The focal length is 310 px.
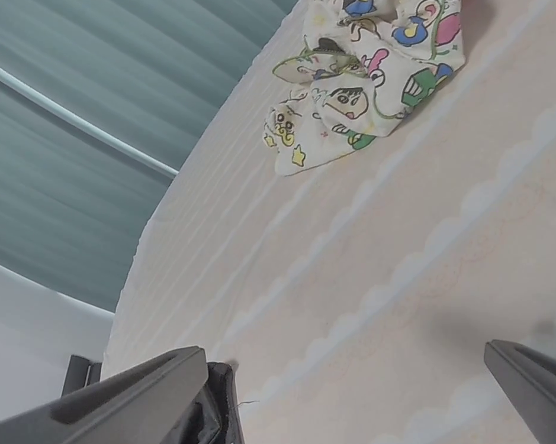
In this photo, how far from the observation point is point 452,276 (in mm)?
139

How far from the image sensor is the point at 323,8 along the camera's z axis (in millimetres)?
271

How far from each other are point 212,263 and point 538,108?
1.373ft

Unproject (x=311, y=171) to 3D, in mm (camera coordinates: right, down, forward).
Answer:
(33, -51, 310)

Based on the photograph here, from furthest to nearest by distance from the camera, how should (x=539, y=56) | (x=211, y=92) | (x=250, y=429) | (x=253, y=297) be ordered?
1. (x=211, y=92)
2. (x=253, y=297)
3. (x=250, y=429)
4. (x=539, y=56)

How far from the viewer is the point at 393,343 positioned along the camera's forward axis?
6.07 inches

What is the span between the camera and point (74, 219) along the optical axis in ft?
6.246

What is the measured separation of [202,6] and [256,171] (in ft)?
4.154

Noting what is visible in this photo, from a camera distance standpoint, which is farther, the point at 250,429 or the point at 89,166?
the point at 89,166

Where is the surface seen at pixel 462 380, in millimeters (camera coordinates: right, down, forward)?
(79, 73, 113)

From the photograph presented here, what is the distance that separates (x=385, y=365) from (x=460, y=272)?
65 mm

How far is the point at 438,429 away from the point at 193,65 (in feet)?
5.422

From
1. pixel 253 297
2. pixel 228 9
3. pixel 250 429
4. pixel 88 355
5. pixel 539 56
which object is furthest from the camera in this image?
pixel 88 355

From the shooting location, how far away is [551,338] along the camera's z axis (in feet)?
0.287

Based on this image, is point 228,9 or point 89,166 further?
point 89,166

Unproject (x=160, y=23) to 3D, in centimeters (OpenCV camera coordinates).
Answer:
(-59.7, -91.9, 127.7)

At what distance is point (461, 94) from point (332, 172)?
132 millimetres

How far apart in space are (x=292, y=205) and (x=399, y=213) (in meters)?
0.143

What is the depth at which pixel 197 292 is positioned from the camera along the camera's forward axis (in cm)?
45.6

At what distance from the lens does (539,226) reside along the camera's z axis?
107mm

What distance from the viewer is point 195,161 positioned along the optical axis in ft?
3.595

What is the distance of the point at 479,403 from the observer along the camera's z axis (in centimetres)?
10.2
